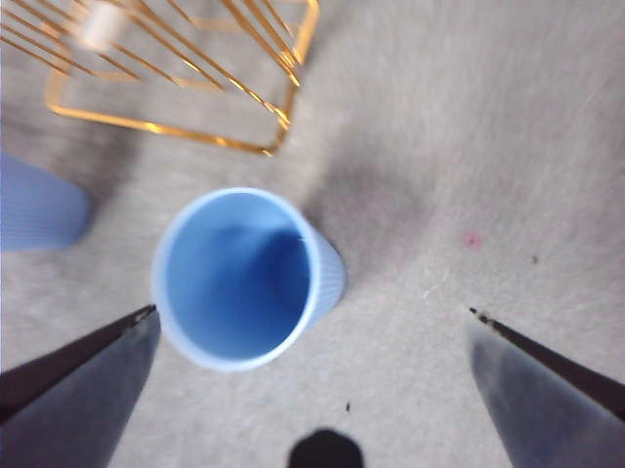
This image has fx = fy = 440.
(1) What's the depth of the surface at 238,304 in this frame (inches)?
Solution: Along the camera's viewing axis, the surface at 238,304 is 10.4 inches out.
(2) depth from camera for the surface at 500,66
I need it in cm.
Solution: Along the camera's viewing axis, the surface at 500,66 is 28.4 centimetres out.
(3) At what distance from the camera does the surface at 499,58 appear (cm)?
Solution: The surface at 499,58 lies at roughly 28.5 centimetres from the camera.
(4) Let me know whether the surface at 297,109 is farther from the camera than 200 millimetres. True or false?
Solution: true
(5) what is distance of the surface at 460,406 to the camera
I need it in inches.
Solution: From where the picture was taken, the surface at 460,406 is about 10.5 inches away.
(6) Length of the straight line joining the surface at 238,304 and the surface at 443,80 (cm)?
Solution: The distance of the surface at 238,304 from the surface at 443,80 is about 19.7 centimetres.
